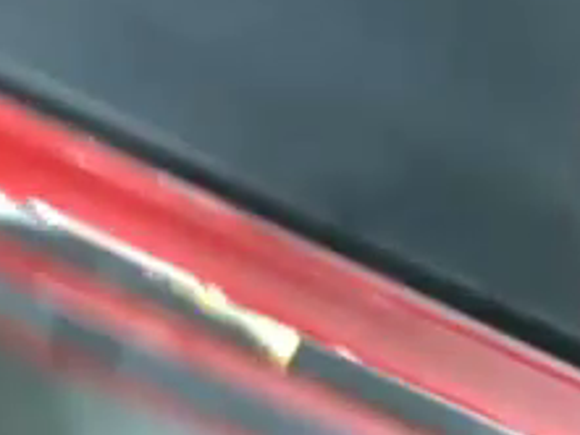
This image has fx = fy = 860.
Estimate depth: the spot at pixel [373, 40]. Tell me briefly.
The spot at pixel [373, 40] sits about 28.6 centimetres away.
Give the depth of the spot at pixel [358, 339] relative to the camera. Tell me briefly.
That's 28.5 centimetres.
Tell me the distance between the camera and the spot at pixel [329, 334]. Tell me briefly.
Estimated at 28.7 centimetres.
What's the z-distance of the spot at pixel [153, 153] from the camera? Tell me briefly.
26.3 centimetres, roughly.
